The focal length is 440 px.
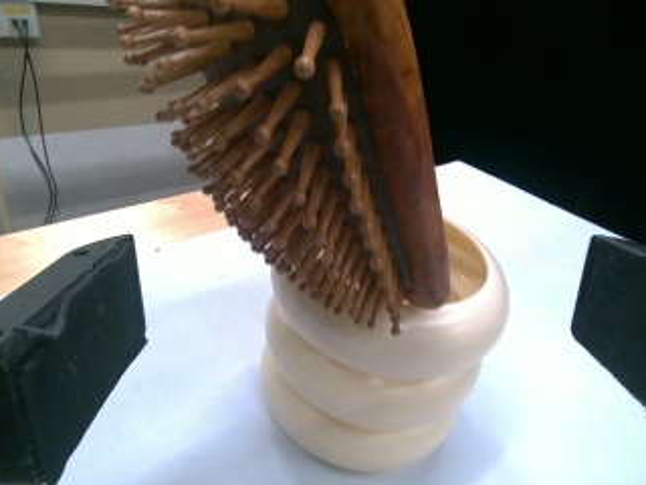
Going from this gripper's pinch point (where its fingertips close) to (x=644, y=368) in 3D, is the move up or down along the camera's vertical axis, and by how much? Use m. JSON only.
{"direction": "down", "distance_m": 0.021}

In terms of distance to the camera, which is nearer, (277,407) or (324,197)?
(324,197)

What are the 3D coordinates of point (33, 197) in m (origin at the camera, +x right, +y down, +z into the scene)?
(-0.952, -0.150, 1.403)

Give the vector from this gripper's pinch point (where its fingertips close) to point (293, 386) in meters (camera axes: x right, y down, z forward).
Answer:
(-0.020, 0.063, 0.084)

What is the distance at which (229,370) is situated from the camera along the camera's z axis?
24.5 centimetres

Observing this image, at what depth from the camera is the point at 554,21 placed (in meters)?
0.981

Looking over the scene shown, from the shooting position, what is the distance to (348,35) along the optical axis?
0.245 feet

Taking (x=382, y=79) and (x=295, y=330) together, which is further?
(x=295, y=330)

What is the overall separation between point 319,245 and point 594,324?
61mm

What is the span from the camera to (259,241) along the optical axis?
0.120 m

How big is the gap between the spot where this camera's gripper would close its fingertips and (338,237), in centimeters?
0.4

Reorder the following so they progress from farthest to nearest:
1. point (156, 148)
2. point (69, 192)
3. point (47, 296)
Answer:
point (156, 148), point (69, 192), point (47, 296)

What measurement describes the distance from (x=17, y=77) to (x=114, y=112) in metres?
0.263

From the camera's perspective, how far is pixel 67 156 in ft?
5.031

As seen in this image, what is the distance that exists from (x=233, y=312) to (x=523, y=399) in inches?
7.22

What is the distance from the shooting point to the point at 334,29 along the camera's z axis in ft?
0.248

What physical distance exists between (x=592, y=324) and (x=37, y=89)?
1465 mm

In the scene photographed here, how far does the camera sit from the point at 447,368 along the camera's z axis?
0.559 feet

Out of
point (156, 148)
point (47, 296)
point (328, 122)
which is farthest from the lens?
point (156, 148)

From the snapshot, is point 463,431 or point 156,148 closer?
point 463,431

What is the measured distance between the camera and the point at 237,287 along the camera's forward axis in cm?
30.4

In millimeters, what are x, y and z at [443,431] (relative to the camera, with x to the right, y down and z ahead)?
(58, 91, 213)

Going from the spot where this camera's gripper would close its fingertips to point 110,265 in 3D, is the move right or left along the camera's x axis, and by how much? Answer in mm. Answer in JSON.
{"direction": "left", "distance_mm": 44}

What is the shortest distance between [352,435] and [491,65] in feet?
3.795

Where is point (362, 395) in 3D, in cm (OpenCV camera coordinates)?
(1.6, 6.2, 17.7)

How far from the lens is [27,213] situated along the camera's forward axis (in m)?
1.390

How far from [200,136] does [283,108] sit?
0.019 meters
